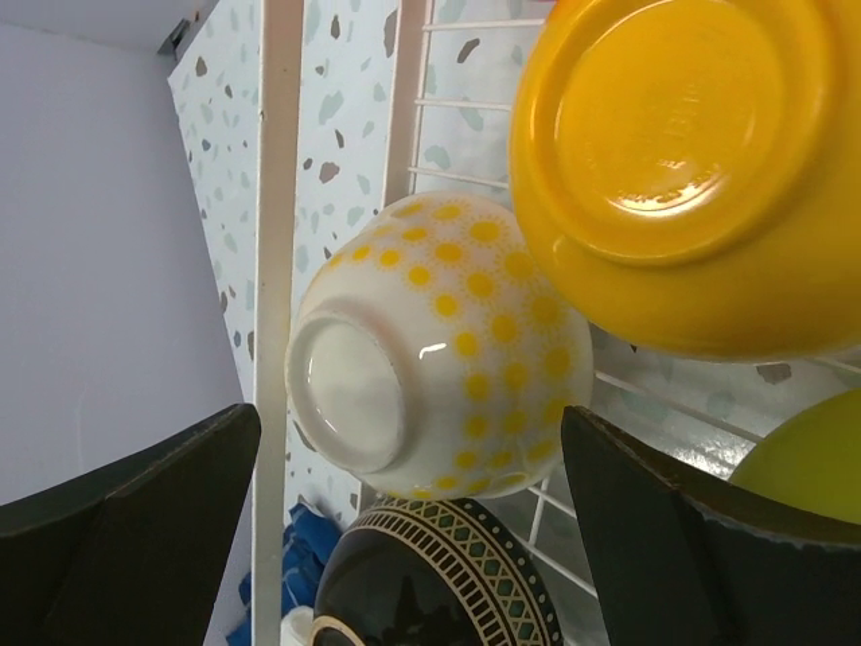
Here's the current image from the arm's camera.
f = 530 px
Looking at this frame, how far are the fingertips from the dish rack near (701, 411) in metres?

0.115 meters

